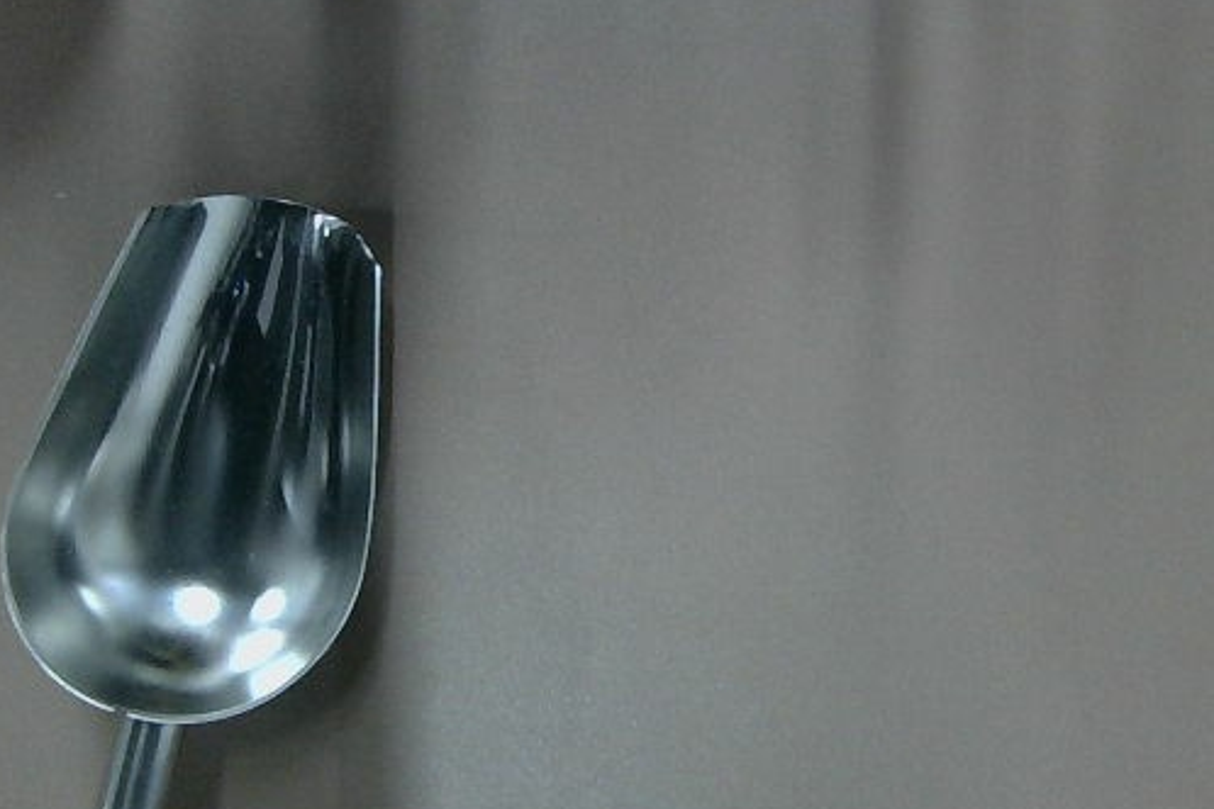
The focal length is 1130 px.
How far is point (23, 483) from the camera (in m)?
0.309
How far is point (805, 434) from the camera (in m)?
0.350
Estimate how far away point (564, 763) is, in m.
0.355
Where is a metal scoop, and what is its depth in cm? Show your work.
Position in the image: (193, 498)
Edges: (8, 507), (331, 645)
Size in pixels = sqrt((331 - 8)**2 + (645 - 507)**2) = 351 px
Physical size ~ 9.5 cm
Distance from the camera = focal length * physical size / size in pixels = 1130 * 9.5 / 351 = 30.6 cm
